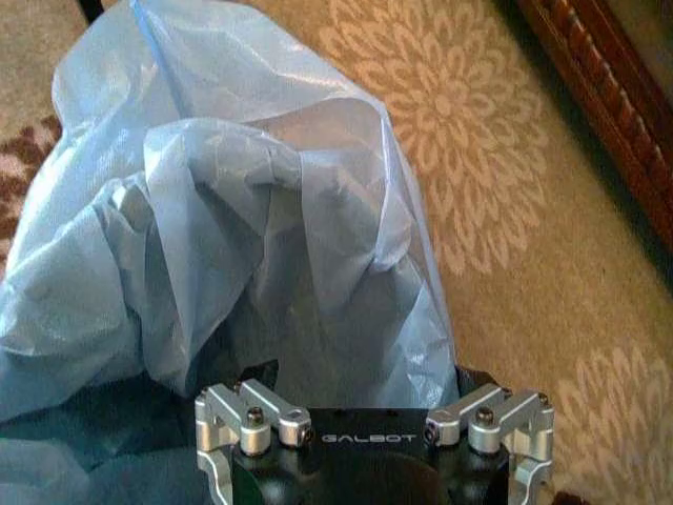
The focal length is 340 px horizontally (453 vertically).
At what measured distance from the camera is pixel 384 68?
1.821ft

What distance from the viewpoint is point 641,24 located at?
1.540 feet

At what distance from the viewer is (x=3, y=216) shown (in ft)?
1.146

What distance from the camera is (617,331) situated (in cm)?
59.0

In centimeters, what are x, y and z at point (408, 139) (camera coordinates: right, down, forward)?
(10.8, -14.2, 54.2)

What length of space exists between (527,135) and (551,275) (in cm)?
19.4

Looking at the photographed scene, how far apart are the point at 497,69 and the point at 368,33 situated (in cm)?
25.2

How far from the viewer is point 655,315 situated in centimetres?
62.2

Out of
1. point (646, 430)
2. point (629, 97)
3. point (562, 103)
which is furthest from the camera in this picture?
point (562, 103)

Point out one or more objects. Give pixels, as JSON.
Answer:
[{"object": "bag", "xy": [264, 233]}]

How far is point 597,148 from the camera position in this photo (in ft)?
2.167

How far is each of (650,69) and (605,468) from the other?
44.7 centimetres

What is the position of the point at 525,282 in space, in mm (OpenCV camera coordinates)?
(300, 28, 554)

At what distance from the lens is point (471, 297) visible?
1.701 feet

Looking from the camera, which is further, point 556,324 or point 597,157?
point 597,157

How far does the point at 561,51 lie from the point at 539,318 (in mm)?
323

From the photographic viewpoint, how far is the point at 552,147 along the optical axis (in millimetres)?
629

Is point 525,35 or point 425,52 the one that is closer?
point 425,52
